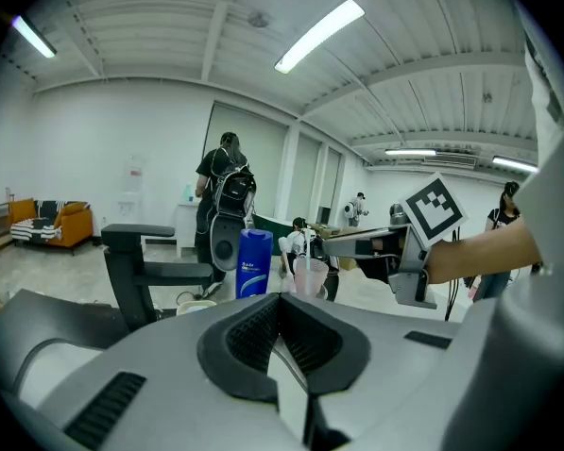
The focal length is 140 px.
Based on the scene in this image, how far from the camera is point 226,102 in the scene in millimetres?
1947

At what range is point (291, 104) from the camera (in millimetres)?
2280

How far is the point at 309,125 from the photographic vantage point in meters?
2.817

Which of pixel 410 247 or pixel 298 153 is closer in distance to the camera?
pixel 410 247

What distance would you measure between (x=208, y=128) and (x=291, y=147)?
164.6cm

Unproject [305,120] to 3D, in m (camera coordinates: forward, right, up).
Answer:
(2.530, 0.498, 2.177)

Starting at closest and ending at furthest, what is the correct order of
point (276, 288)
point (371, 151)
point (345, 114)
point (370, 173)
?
point (276, 288)
point (345, 114)
point (371, 151)
point (370, 173)

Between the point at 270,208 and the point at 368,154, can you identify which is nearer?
the point at 270,208

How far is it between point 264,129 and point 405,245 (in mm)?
3114

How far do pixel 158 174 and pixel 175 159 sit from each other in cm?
35.0

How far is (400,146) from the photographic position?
2.721 meters

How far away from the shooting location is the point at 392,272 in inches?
6.57

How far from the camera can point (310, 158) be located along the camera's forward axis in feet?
10.538

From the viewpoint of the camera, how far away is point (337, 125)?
107.81 inches

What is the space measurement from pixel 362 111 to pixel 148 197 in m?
4.001

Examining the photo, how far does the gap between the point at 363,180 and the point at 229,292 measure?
4834mm

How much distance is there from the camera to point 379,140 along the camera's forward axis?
267.2cm

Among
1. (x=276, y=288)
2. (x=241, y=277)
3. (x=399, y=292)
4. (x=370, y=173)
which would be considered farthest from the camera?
(x=370, y=173)

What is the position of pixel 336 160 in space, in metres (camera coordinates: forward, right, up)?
(3.654, 1.538, 1.808)

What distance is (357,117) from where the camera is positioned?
7.472 feet

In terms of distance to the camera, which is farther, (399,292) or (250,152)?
(250,152)

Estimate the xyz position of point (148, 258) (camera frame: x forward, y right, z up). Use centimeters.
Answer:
(144.0, -174.9, -45.1)

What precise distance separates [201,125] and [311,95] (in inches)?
77.51
